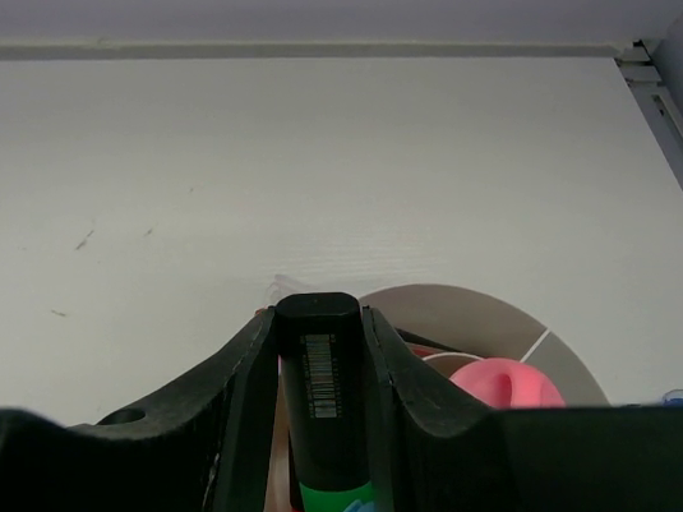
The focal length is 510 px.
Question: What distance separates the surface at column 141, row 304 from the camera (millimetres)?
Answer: Maybe 320 millimetres.

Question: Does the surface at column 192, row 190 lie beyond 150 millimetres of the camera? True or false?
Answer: true

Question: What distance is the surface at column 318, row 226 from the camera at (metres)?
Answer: Around 0.359 metres.

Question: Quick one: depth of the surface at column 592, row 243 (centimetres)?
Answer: It's about 36.5 centimetres away.

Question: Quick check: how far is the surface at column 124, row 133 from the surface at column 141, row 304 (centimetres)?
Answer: ~15.3 centimetres

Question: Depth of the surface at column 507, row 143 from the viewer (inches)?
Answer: I'd say 16.2 inches.

